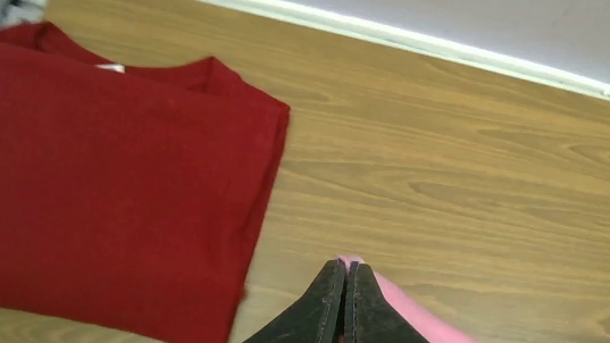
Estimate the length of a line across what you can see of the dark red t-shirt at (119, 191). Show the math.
Real size ~ 21.5 cm
Opposite edges: (92, 322), (146, 69)
Apparent size = sqrt((146 - 92)**2 + (322 - 69)**2) = 259 px
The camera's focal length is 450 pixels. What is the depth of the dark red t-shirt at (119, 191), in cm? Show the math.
Depth = focal length * real size / apparent size = 450 * 21.5 / 259 = 37.4 cm
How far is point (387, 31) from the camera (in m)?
0.443
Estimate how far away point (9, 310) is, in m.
0.331
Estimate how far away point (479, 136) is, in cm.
43.3
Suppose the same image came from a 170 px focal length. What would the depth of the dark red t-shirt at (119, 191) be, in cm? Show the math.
Depth = focal length * real size / apparent size = 170 * 21.5 / 259 = 14.1 cm
